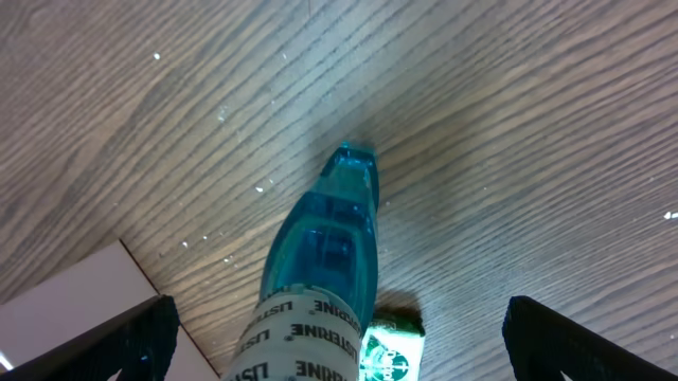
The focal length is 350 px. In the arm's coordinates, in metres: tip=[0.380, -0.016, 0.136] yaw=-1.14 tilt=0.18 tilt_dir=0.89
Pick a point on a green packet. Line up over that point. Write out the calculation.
Green packet: pixel (392, 348)
Going straight down, the gripper lands at: (335, 315)
Gap right in the picture: about 0.030 m
Gap up in the picture: about -0.108 m
Picture right, in the arm's axes = (cos(yaw), sin(yaw)) = (cos(-1.14), sin(-1.14)) = (0.418, -0.909)
Picture up, in the arm's axes = (-sin(yaw), cos(yaw)) = (0.909, 0.418)
Move = gap right * picture right + gap up * picture up = 0.030 * (0.418, -0.909) + (-0.108) * (0.909, 0.418) = (-0.086, -0.072) m
Target = tip + move = (0.380, -0.016) + (-0.086, -0.072) = (0.294, -0.088) m
Length of the move = sqrt((-0.086)^2 + (-0.072)^2) = 0.112 m
Already lined up (within 0.02 m)? 0.112 >= 0.02, so no
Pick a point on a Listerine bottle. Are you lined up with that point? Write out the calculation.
Listerine bottle: pixel (304, 331)
Going straight down, the gripper lands at: (335, 315)
Gap right in the picture: about -0.005 m
Gap up in the picture: about 0.006 m (measured in the arm's xy plane; from this camera angle, the point appears below the landing spot)
Picture right, in the arm's axes = (cos(yaw), sin(yaw)) = (cos(-1.14), sin(-1.14)) = (0.418, -0.909)
Picture up, in the arm's axes = (-sin(yaw), cos(yaw)) = (0.909, 0.418)
Move = gap right * picture right + gap up * picture up = -0.005 * (0.418, -0.909) + 0.006 * (0.909, 0.418) = (0.003, 0.007) m
Target = tip + move = (0.380, -0.016) + (0.003, 0.007) = (0.383, -0.009) m
Length of the move = sqrt(0.003^2 + 0.007^2) = 0.008 m
Lined up (within 0.02 m)? 0.008 < 0.02, so yes
